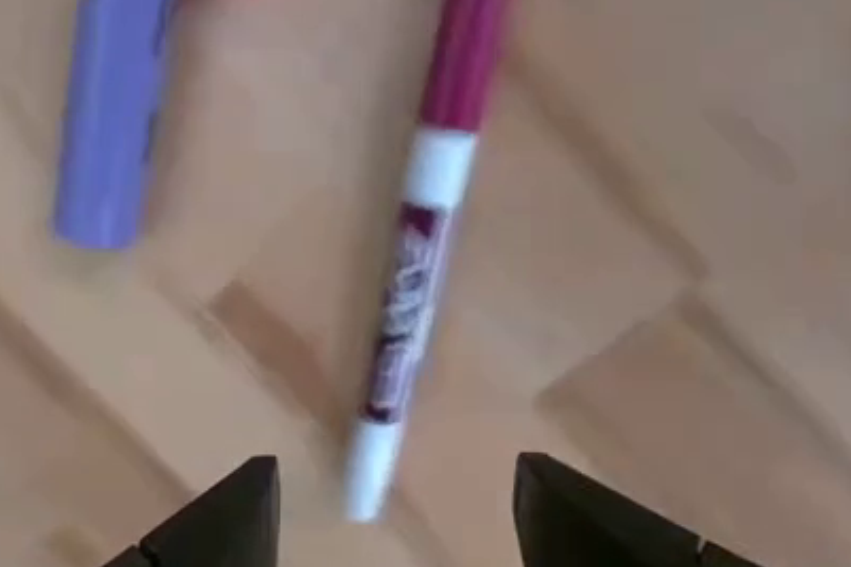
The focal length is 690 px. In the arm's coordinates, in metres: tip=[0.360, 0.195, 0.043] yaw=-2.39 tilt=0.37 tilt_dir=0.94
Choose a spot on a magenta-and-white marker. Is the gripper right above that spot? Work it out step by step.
Magenta-and-white marker: pixel (417, 279)
Going straight down, the gripper lands at: (465, 364)
Error right in the picture ≈ -0.010 m
Error up in the picture ≈ 0.020 m
Picture right, in the arm's axes = (cos(yaw), sin(yaw)) = (cos(-2.39), sin(-2.39)) = (-0.731, -0.683)
Picture up, in the arm's axes = (-sin(yaw), cos(yaw)) = (0.683, -0.731)
Move = error right * picture right + error up * picture up = -0.010 * (-0.731, -0.683) + 0.020 * (0.683, -0.731) = (0.021, -0.008) m
New position = tip + move = (0.360, 0.195) + (0.021, -0.008) = (0.381, 0.187) m
Distance to move = sqrt(0.021^2 + (-0.008)^2) = 0.022 m
Lined up (within 0.02 m)? 0.022 >= 0.02, so no
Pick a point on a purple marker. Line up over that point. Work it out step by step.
Purple marker: pixel (117, 109)
Going straight down, the gripper lands at: (465, 364)
Error right in the picture ≈ -0.068 m
Error up in the picture ≈ 0.051 m
Picture right, in the arm's axes = (cos(yaw), sin(yaw)) = (cos(-2.39), sin(-2.39)) = (-0.731, -0.683)
Picture up, in the arm's axes = (-sin(yaw), cos(yaw)) = (0.683, -0.731)
Move = error right * picture right + error up * picture up = -0.068 * (-0.731, -0.683) + 0.051 * (0.683, -0.731) = (0.085, 0.009) m
New position = tip + move = (0.360, 0.195) + (0.085, 0.009) = (0.445, 0.204) m
Distance to move = sqrt(0.085^2 + 0.009^2) = 0.085 m
Lined up already (within 0.02 m)? 0.085 >= 0.02, so no
